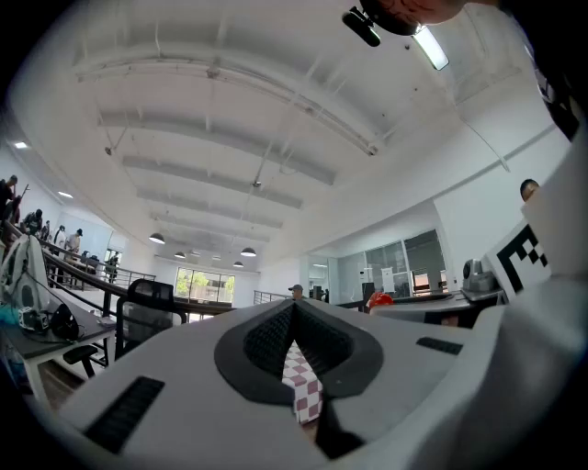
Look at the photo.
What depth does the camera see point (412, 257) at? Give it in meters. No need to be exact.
3.23 meters.
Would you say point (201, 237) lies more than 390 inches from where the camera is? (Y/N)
N.
